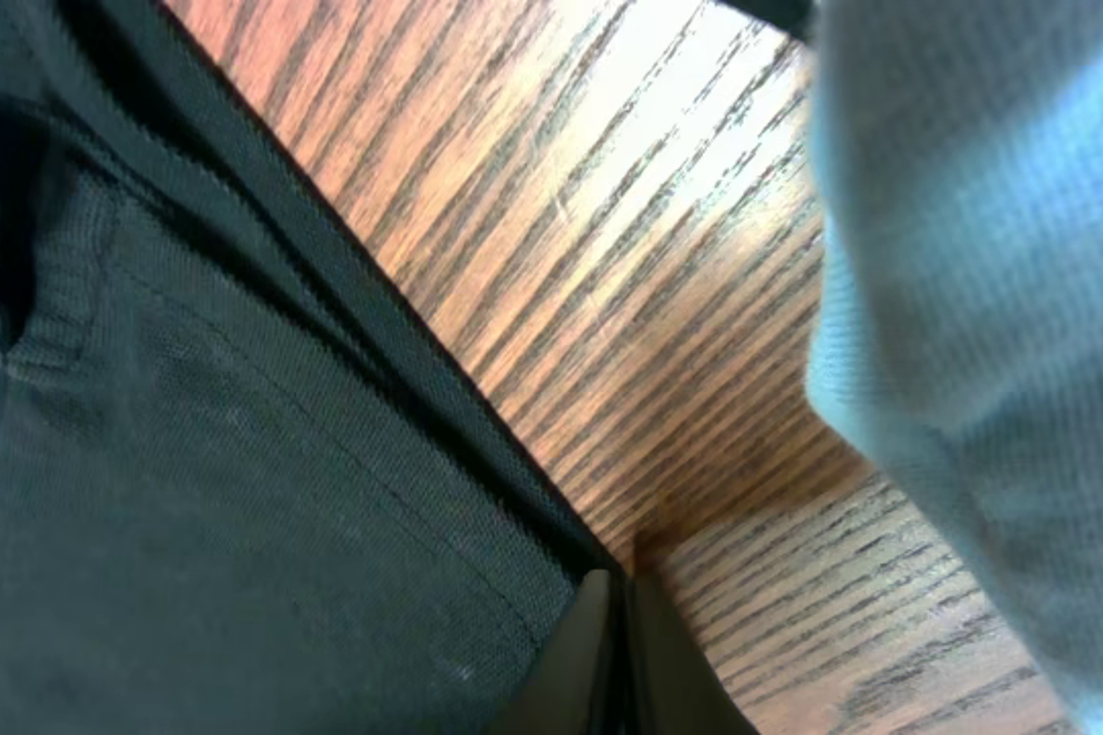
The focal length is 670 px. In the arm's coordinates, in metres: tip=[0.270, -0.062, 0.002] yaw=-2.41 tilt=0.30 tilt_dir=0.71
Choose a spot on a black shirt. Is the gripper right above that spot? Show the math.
Black shirt: pixel (215, 450)
Spot straight below the gripper: (642, 552)
Error right in the picture ~ -0.083 m
Error up in the picture ~ 0.005 m
Picture right, in the arm's axes = (cos(yaw), sin(yaw)) = (cos(-2.41), sin(-2.41)) = (-0.744, -0.668)
Picture up, in the arm's axes = (-sin(yaw), cos(yaw)) = (0.668, -0.744)
Move = error right * picture right + error up * picture up = -0.083 * (-0.744, -0.668) + 0.005 * (0.668, -0.744) = (0.065, 0.052) m
New position = tip + move = (0.270, -0.062) + (0.065, 0.052) = (0.335, -0.010) m
Distance to move = sqrt(0.065**2 + 0.052**2) = 0.083 m
Lined up (within 0.02 m)? 0.083 >= 0.02, so no
